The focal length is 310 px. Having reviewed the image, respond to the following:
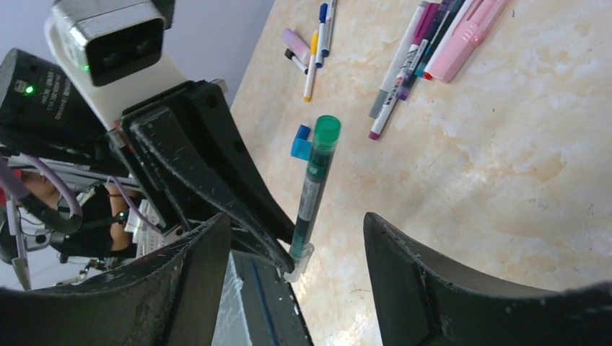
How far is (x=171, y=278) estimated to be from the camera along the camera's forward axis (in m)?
0.08

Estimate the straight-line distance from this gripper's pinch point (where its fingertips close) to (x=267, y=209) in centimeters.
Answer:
4.9

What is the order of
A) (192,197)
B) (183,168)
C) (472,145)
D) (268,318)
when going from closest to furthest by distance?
1. (183,168)
2. (192,197)
3. (472,145)
4. (268,318)

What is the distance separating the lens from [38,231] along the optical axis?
2.812 feet

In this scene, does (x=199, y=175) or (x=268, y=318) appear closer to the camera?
(x=199, y=175)

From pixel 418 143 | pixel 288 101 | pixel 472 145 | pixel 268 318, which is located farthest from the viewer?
pixel 288 101

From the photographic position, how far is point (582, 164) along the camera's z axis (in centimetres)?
18.2

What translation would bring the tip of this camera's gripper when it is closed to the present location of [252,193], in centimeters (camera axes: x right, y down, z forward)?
(-2.9, -0.9, 4.5)

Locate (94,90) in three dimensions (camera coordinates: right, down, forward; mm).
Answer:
(-116, -46, 169)

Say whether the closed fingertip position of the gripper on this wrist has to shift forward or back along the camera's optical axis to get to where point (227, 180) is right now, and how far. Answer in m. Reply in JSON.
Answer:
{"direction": "forward", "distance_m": 0.049}

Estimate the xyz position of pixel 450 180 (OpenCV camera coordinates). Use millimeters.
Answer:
(116, 4, 250)

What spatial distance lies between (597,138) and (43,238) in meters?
1.15

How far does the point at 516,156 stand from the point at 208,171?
20.4 centimetres

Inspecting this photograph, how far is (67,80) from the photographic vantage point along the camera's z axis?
0.662 feet

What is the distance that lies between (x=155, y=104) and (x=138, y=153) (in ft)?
0.10

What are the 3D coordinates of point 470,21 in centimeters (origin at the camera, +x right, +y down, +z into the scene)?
(13.5, -12.6, 25.3)

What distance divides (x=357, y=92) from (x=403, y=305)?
31.9cm

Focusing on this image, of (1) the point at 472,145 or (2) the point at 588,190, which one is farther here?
(1) the point at 472,145

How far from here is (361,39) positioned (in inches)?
15.45

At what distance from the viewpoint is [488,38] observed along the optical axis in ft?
0.82

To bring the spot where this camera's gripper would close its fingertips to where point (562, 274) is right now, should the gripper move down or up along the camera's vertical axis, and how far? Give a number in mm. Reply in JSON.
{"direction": "down", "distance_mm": 37}

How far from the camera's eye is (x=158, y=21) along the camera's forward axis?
0.512 feet

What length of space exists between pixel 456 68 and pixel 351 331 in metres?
0.26

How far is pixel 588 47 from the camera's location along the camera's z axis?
192 mm

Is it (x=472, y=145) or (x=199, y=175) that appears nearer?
(x=199, y=175)

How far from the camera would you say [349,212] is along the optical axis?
34.2cm

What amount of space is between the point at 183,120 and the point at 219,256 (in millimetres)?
101
